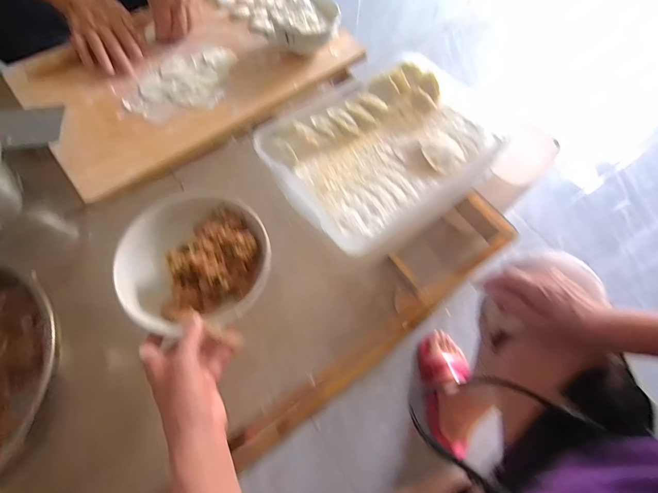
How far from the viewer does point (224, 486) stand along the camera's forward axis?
0.987 ft

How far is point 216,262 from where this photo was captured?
0.419 meters

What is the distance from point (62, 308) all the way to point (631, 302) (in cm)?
139.0

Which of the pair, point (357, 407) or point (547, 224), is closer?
point (357, 407)

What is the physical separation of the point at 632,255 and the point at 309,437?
1.079 meters

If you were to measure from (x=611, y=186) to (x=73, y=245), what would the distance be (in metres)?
1.562

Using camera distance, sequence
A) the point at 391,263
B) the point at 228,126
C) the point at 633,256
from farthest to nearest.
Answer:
1. the point at 633,256
2. the point at 391,263
3. the point at 228,126

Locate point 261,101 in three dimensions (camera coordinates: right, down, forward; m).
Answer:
(-0.119, -0.256, 0.613)

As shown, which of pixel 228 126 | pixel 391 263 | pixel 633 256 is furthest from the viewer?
pixel 633 256

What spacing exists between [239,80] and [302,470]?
79.4 cm

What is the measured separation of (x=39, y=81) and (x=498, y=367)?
0.897 meters

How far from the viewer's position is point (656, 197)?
1.200 metres

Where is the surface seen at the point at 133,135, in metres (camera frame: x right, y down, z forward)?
(-0.323, -0.183, 0.574)

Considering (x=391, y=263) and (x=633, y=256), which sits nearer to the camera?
(x=391, y=263)

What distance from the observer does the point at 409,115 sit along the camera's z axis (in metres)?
0.536

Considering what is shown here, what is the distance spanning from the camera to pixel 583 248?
1048 mm

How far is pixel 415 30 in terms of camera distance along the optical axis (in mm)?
1452

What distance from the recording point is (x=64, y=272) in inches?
20.43

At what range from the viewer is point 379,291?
88.6cm

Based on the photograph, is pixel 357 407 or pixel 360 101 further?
pixel 357 407

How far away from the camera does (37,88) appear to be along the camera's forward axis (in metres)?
0.604

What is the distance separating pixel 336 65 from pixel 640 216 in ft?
4.070

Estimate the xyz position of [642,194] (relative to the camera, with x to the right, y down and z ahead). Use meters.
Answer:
(1.086, -0.181, 1.200)
